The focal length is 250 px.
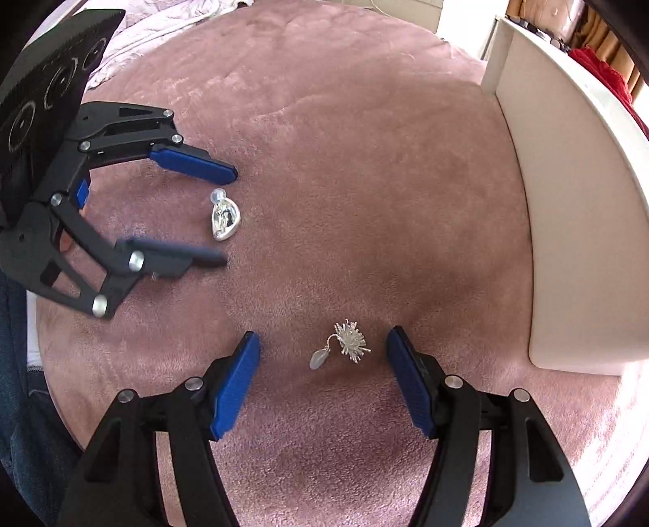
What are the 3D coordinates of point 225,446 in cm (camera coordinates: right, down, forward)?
(-4.6, 8.2, 8.8)

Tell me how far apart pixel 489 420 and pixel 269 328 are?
98 millimetres

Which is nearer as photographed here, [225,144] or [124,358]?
[124,358]

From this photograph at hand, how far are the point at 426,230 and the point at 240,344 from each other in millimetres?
108

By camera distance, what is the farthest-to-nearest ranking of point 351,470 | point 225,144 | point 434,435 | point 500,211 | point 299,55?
point 299,55 > point 225,144 > point 500,211 > point 351,470 > point 434,435

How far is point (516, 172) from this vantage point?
138mm

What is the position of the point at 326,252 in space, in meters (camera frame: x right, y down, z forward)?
(0.001, -0.008, 0.123)

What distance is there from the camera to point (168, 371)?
0.10 metres

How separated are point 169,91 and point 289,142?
8.49 inches

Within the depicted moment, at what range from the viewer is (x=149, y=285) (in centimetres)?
12.2

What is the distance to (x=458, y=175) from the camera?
136 mm

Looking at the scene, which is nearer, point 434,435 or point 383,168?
point 434,435

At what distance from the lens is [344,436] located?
8.9 cm

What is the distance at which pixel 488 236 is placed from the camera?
0.399 feet

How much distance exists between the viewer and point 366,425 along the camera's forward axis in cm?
9.1

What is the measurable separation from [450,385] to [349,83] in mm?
230

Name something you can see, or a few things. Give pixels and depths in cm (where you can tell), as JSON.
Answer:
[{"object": "spiky earring", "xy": [349, 343], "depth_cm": 10.6}, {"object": "white box", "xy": [575, 202]}, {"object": "plush blanket", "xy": [365, 161], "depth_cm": 14.2}]

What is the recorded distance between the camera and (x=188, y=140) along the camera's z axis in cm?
15.9
